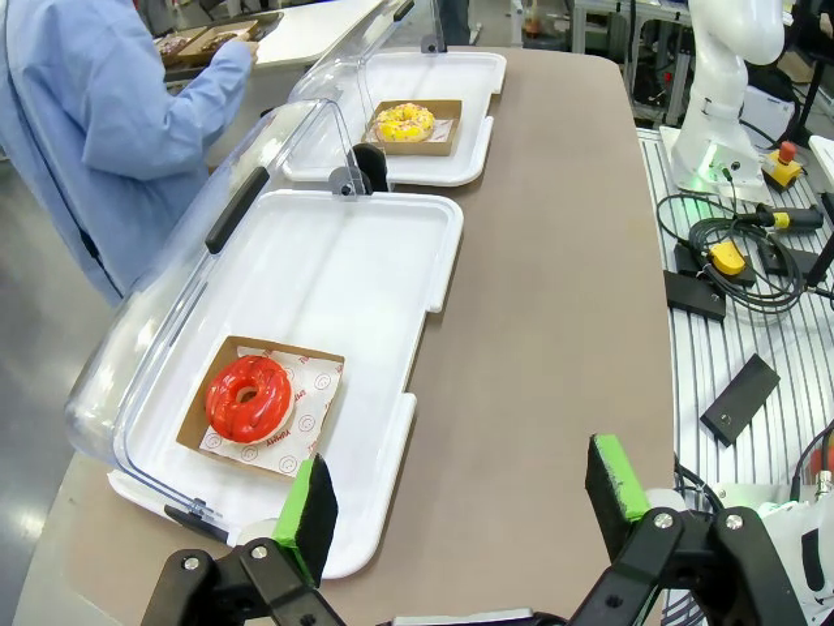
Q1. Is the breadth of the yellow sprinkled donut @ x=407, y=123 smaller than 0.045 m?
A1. Nope

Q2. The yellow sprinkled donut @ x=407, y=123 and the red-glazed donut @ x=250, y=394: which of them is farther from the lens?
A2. The yellow sprinkled donut

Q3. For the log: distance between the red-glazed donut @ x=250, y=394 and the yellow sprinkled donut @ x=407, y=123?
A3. Roughly 48.0 cm

